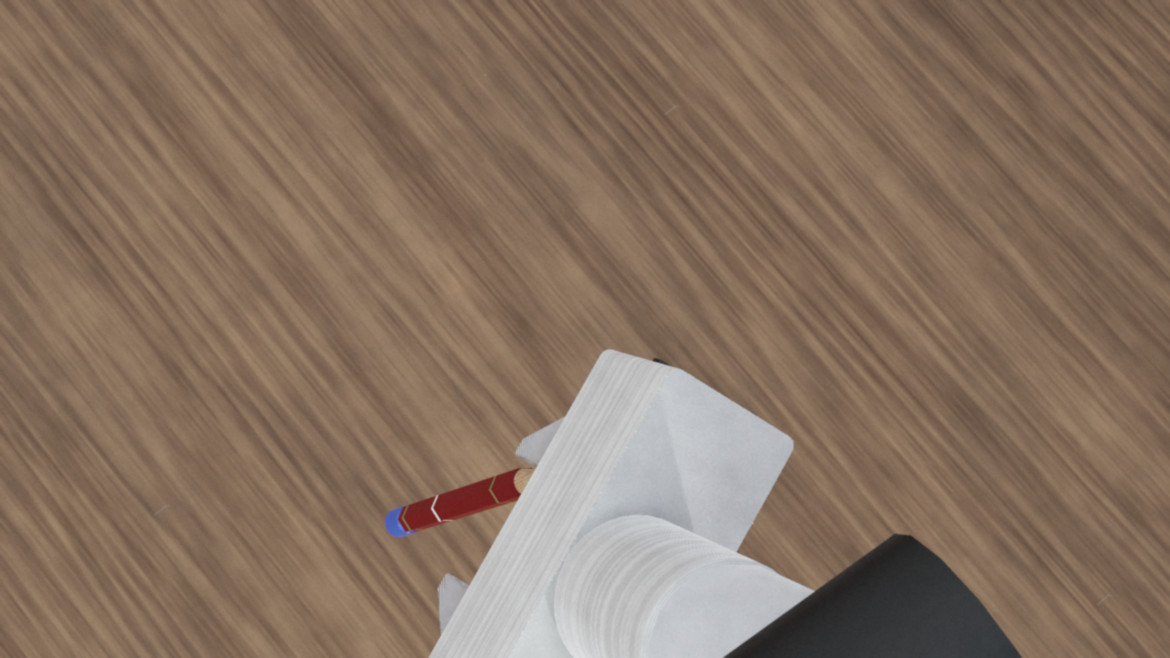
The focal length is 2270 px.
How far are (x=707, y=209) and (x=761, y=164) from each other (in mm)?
36

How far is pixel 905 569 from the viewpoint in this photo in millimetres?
486

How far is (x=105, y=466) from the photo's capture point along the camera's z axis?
108.9cm

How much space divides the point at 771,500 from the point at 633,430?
0.470m

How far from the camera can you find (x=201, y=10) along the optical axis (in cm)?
114.7

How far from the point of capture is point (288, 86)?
1.137m

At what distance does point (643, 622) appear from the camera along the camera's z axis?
55.9cm

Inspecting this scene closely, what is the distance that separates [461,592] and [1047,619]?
455 millimetres

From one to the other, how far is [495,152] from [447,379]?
0.118 meters

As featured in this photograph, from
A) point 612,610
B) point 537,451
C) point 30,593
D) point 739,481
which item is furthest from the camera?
point 30,593

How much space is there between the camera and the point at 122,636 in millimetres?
1068

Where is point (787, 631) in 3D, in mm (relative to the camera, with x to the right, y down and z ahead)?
(43, 65, 488)

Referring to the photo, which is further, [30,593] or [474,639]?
[30,593]

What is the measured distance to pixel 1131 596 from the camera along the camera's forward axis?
1.074m

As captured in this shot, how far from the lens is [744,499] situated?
63.7cm

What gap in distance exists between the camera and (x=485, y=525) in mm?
1082

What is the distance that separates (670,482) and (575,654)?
0.179ft

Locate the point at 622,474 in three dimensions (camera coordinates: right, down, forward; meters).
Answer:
(0.010, 0.040, 0.623)

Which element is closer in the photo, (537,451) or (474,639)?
(474,639)

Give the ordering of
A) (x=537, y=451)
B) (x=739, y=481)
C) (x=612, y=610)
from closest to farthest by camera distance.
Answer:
(x=612, y=610) < (x=739, y=481) < (x=537, y=451)

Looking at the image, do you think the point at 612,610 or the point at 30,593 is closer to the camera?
the point at 612,610

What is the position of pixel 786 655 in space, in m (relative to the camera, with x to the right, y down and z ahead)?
(0.043, 0.069, 0.481)

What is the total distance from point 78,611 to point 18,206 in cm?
20.4
